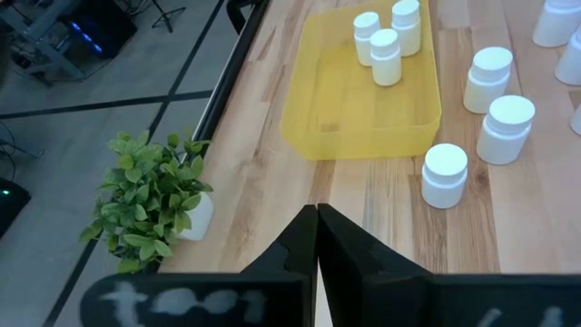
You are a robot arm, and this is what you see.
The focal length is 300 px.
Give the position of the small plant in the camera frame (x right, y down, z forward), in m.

[-0.152, 0.020, 0.323]

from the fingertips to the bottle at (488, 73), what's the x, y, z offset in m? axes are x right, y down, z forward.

[0.200, -0.119, 0.202]

